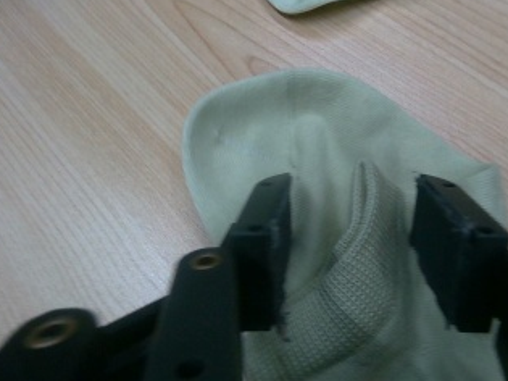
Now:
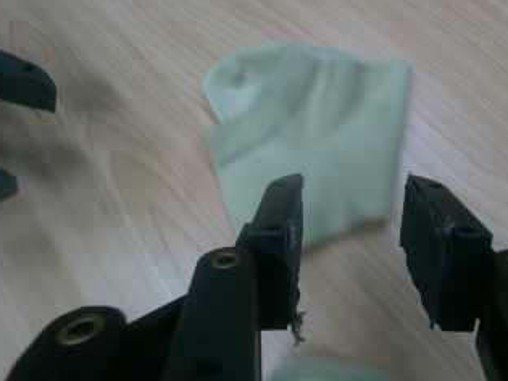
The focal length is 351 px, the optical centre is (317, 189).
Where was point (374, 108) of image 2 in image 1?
out of view
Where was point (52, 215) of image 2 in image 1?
[60, 13]
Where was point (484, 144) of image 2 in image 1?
out of view
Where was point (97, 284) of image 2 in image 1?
[119, 68]
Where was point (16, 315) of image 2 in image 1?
[28, 102]
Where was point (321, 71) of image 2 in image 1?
out of view
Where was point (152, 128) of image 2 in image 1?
out of view
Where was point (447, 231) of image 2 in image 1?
on the gripper
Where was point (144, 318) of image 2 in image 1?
on the gripper
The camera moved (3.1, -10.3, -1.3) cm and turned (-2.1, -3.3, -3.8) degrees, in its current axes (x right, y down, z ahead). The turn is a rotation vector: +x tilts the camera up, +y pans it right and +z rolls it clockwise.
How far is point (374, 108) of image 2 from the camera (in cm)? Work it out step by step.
Match in image 1: out of view, so can't triangulate
Depth ≈ 16.5 cm
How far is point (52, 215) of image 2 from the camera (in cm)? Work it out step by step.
Match in image 1: (60, 13)
Lens distortion: small
Without the rotation = (60, 13) rotated by (2.1, 3.3, 3.8) degrees = (97, -12)
Shift in y = -12 - 215 = -227 px
Pixels from centre = -12 - 189 = -201 px
Depth = (focal length × move down - pixels from centre × move ahead) / shift = (351 × (-10.3) - (-201) × (-1.3)) / (-227) = (-3615.3 - 261.3) / (-227) = -3876.6 / (-227) = 17.1 cm
